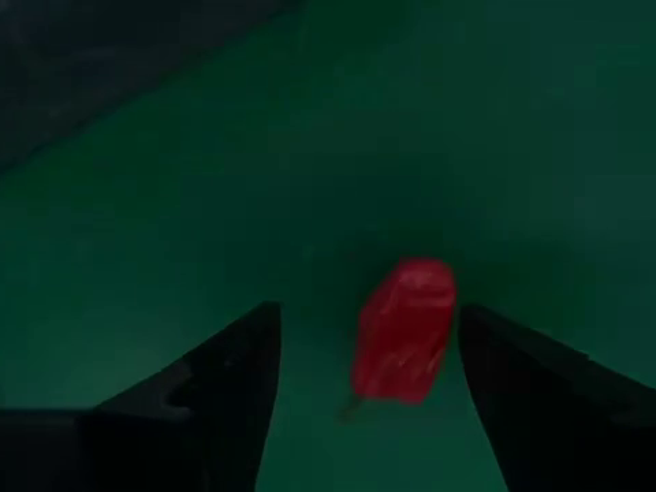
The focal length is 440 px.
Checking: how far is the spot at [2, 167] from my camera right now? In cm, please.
Depth: 13.8 centimetres.
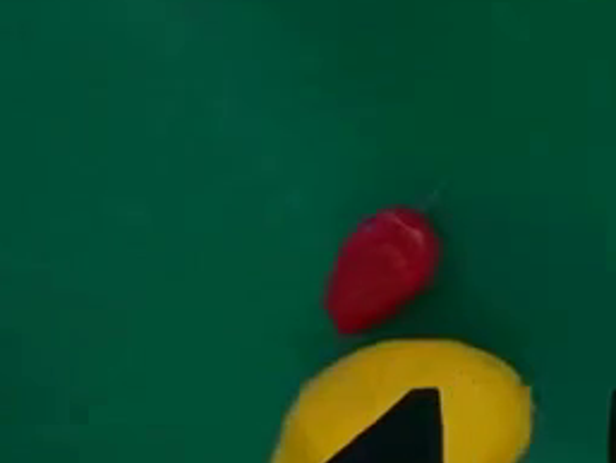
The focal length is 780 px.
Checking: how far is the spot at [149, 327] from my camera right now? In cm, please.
Depth: 25.4 centimetres.
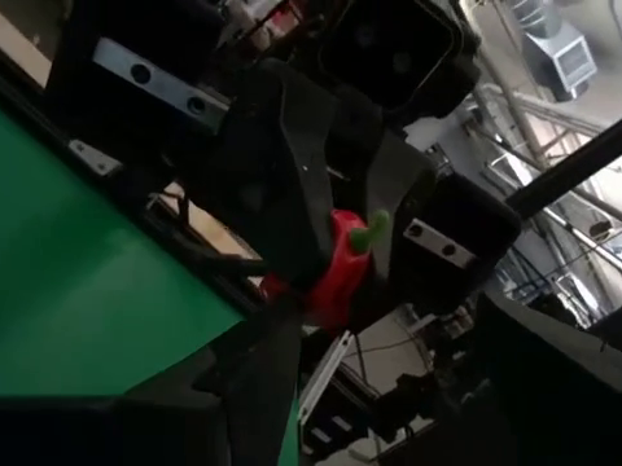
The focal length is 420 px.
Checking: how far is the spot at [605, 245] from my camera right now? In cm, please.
Depth: 373.1 centimetres.
